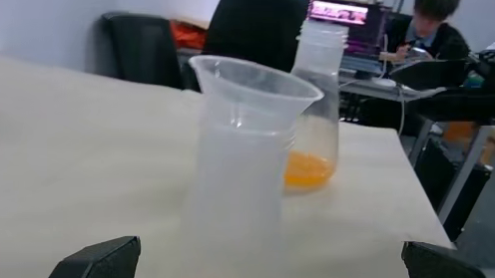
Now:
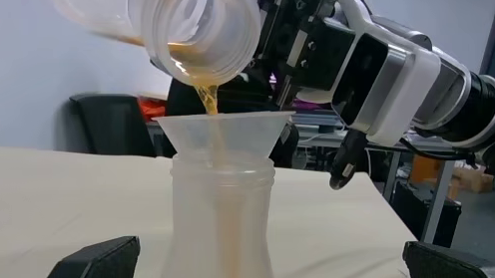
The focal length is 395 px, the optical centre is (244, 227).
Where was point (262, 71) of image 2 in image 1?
moved
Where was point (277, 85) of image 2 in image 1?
moved
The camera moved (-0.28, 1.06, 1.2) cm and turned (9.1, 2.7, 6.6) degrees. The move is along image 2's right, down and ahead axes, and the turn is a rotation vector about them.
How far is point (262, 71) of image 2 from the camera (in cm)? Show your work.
In image 1: it moved, so can't triangulate
Estimated depth ≈ 21.8 cm
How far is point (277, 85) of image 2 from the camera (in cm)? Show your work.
In image 1: it moved, so can't triangulate
Estimated depth ≈ 21.6 cm
